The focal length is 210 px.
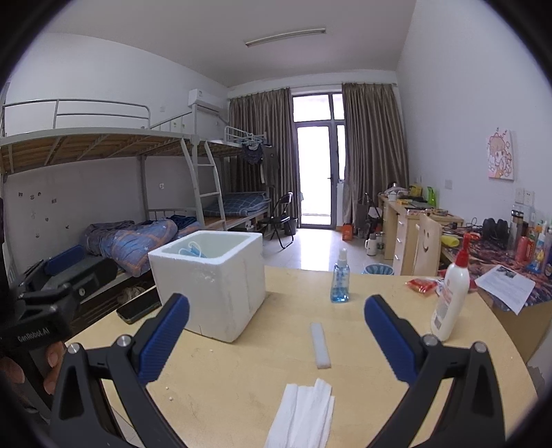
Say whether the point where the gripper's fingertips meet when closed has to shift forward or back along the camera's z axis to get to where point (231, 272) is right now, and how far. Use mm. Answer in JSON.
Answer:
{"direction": "forward", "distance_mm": 199}

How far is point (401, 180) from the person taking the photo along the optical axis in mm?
3045

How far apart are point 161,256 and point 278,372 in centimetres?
27.7

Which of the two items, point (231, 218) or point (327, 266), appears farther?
point (231, 218)

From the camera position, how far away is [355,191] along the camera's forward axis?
3368 millimetres

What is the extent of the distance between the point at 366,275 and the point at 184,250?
49.4cm

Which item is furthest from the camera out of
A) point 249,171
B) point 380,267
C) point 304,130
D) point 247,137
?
point 249,171

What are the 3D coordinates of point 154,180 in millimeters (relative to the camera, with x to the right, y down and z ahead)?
(-1675, -743, 2505)

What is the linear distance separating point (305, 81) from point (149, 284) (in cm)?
408.7

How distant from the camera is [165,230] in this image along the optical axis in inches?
61.42

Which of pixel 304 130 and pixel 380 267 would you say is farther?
pixel 304 130

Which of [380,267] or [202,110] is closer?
[380,267]

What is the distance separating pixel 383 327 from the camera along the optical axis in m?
0.081

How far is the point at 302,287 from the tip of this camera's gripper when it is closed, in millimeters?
427

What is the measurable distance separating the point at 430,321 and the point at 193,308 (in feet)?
1.572

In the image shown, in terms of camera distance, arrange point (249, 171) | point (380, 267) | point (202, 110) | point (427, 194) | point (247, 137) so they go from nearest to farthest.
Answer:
1. point (380, 267)
2. point (427, 194)
3. point (247, 137)
4. point (202, 110)
5. point (249, 171)

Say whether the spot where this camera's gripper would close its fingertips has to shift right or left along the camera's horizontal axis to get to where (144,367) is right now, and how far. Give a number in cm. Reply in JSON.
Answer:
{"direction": "left", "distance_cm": 5.0}

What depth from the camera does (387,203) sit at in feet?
7.623

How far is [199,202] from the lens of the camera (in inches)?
74.01

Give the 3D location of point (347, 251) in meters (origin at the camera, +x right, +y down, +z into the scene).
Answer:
(0.982, 0.235, 2.791)

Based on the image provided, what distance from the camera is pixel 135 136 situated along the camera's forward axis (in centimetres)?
133.7

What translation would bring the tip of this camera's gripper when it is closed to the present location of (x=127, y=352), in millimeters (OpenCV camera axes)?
(-56, 7, -75)

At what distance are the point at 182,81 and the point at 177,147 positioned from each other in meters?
1.593

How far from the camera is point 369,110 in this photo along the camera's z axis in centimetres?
295.2

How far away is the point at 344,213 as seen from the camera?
360.3 centimetres

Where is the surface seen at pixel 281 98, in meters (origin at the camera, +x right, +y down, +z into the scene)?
(0.094, -2.572, 3.398)

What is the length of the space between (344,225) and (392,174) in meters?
1.251
